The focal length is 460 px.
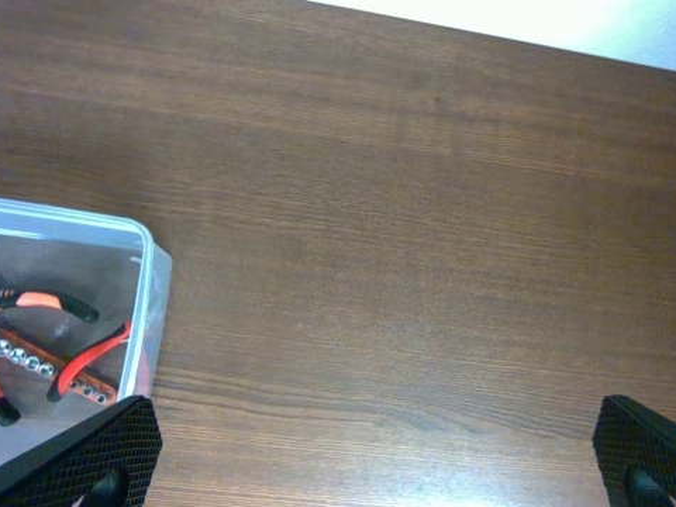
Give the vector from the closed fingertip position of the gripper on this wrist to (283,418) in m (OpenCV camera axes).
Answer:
(-0.055, 0.117, 0.328)

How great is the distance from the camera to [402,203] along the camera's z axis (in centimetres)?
46.3

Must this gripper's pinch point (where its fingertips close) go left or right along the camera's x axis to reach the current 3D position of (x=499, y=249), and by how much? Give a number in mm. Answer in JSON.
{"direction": "right", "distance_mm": 161}

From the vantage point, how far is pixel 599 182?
0.483 metres

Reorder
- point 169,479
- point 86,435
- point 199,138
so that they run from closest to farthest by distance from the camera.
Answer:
point 86,435 < point 169,479 < point 199,138

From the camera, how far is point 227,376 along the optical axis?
42.5 cm

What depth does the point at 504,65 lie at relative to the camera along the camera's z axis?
0.496m

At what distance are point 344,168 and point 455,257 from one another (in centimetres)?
14.4

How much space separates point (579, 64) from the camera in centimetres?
50.4

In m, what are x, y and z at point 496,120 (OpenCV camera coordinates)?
(0.173, -0.145, 0.485)

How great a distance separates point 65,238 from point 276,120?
0.223 metres

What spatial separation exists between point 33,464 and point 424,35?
522 millimetres

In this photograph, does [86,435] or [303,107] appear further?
[303,107]

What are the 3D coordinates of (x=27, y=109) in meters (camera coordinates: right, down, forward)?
(-0.293, -0.137, 0.450)

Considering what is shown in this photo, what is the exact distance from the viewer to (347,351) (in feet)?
1.430

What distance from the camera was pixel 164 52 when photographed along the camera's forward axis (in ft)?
1.536

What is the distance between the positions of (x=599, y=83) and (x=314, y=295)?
404 mm

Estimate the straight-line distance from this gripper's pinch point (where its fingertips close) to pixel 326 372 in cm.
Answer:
34.6

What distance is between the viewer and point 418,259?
455mm

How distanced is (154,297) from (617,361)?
0.452 m

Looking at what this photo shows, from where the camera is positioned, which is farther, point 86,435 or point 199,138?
point 199,138

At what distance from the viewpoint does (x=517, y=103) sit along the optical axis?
49.0cm

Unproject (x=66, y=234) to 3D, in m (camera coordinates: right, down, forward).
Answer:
(-0.238, -0.017, 0.417)

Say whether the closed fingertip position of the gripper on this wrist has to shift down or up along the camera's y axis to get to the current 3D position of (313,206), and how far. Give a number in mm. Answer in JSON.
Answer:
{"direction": "up", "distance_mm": 81}

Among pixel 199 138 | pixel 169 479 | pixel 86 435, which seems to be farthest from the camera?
pixel 199 138

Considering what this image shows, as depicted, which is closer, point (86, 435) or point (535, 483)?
point (86, 435)

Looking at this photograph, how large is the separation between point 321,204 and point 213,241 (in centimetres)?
10.9
